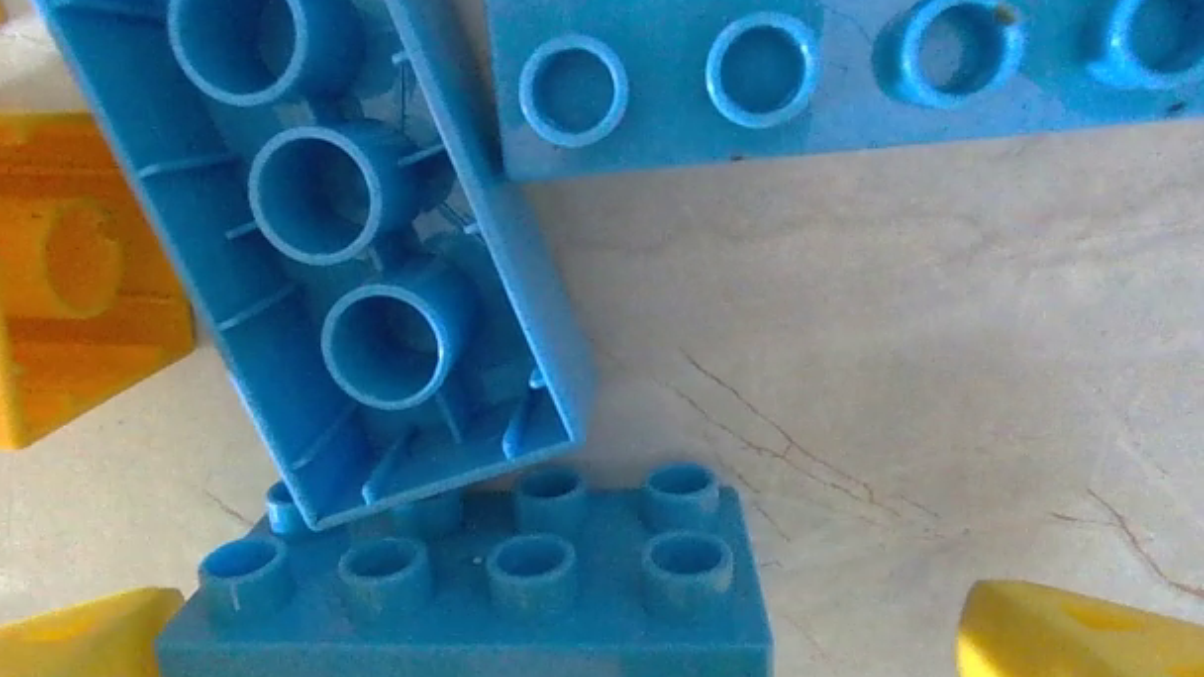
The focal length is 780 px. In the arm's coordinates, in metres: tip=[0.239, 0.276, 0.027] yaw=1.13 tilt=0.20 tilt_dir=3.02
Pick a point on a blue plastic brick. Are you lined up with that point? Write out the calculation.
Blue plastic brick: pixel (300, 220)
Spot straight below the gripper: (573, 626)
Gap right in the image ≈ -0.028 m
Gap up in the image ≈ 0.049 m
Image right, in the arm's axes = (cos(yaw), sin(yaw)) = (cos(1.13), sin(1.13)) = (0.427, 0.904)
Image up, in the arm's axes = (-sin(yaw), cos(yaw)) = (-0.904, 0.427)
Move = gap right · image right + gap up · image up = -0.028 · (0.427, 0.904) + 0.049 · (-0.904, 0.427) = (-0.056, -0.004) m
New position = tip + move = (0.239, 0.276) + (-0.056, -0.004) = (0.183, 0.272) m
Length of the move = √((-0.056)² + (-0.004)²) = 0.056 m
Lined up (within 0.02 m)? 0.056 ≥ 0.02, so no
